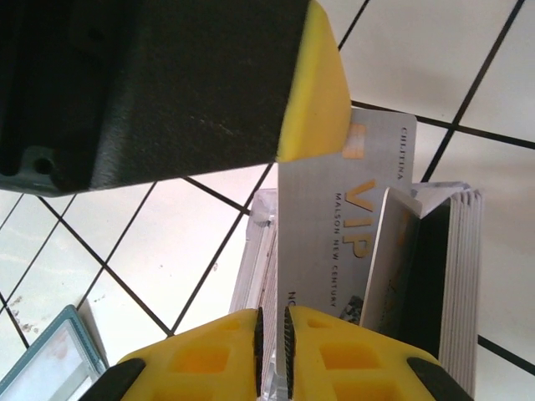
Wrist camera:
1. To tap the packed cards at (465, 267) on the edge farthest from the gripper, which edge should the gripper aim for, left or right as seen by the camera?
right
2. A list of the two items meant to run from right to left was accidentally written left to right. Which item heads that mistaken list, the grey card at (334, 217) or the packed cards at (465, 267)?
the grey card
